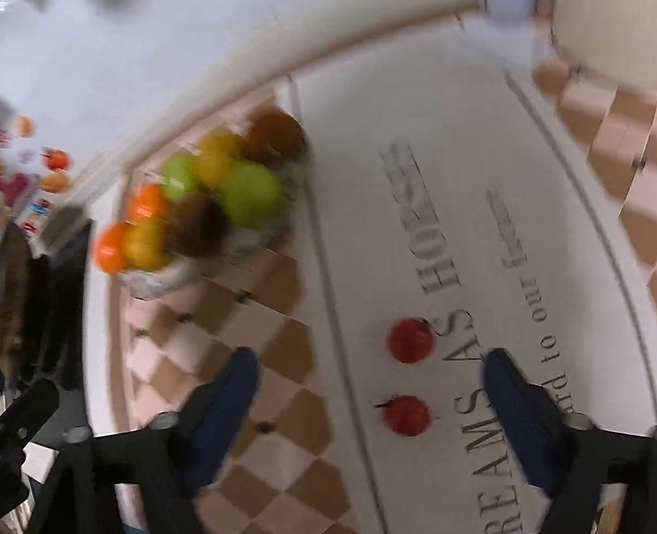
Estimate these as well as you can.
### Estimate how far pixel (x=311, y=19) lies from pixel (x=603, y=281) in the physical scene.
428 millimeters

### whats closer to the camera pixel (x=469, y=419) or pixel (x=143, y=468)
Pixel (x=143, y=468)

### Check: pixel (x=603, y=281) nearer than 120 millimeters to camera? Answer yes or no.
No

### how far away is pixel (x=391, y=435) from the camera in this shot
222 millimeters

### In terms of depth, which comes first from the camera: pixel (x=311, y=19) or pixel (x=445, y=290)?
Pixel (x=445, y=290)

